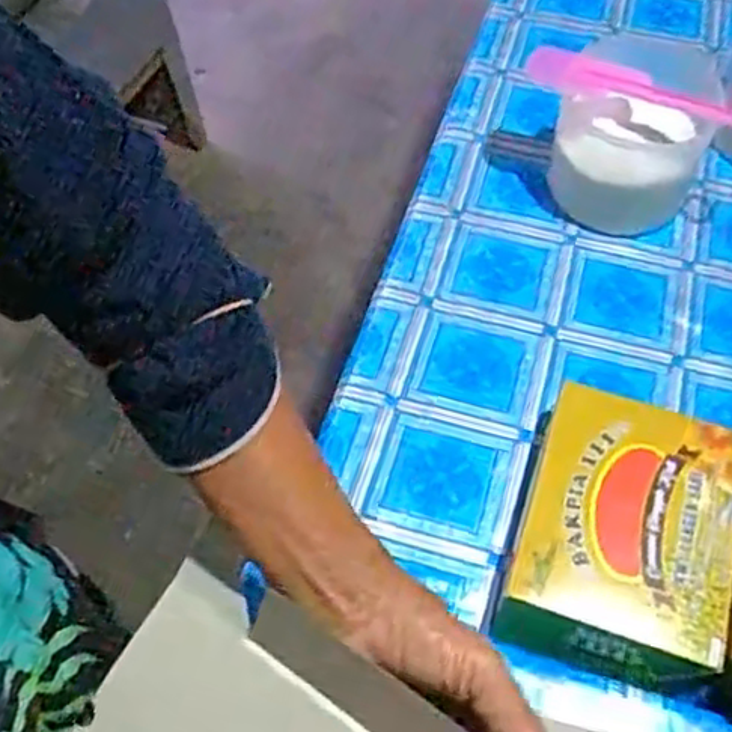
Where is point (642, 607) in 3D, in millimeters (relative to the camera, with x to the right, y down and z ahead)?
(162, 140, 525)

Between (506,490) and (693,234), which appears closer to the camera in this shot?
(506,490)

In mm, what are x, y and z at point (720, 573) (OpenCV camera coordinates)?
(213, 123, 535)

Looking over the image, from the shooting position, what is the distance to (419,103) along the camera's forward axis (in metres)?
1.83

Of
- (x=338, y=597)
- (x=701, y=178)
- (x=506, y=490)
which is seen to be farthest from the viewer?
(x=701, y=178)

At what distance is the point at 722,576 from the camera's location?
53.4cm

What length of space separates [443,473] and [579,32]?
1.658 ft

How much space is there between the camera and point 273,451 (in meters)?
0.41

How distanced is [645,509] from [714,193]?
13.26 inches

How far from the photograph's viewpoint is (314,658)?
44.3 cm

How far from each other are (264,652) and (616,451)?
260mm

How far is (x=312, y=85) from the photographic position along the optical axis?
1.98m

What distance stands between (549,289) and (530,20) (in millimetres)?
323

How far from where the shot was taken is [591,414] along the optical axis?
59.1 cm

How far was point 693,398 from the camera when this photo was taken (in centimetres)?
66.4

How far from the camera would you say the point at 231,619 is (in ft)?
1.49

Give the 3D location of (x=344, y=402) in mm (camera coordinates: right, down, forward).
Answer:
(-16, 27, 665)

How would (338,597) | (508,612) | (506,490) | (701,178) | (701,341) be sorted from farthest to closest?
(701,178) > (701,341) > (506,490) > (508,612) > (338,597)

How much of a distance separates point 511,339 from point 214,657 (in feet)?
1.11

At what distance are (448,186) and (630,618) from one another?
0.41 m

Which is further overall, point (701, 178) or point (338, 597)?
point (701, 178)

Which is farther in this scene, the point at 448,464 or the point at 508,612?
the point at 448,464

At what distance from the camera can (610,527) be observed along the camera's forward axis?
1.805ft
